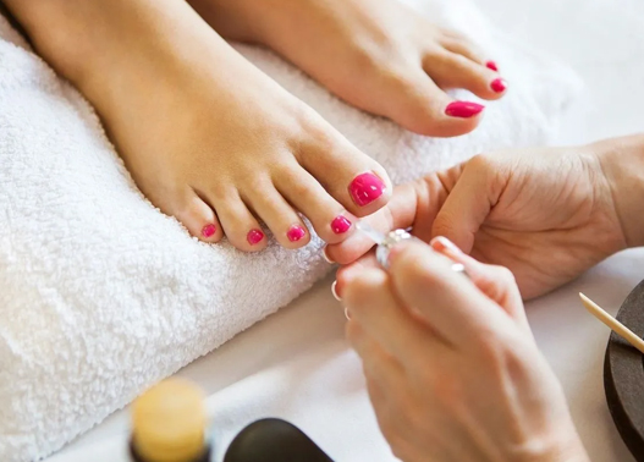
Prompt: Camera distance of the nail polish brush at (391, 242)?
Response: around 52.0 cm

